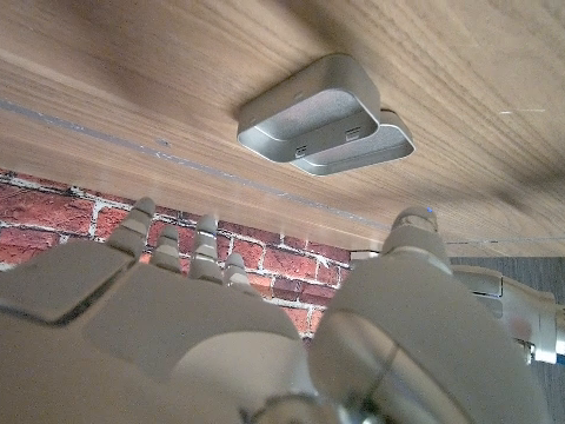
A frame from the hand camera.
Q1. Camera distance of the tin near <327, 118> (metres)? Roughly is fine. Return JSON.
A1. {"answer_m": 0.20}

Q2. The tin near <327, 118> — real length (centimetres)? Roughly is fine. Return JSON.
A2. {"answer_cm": 10}

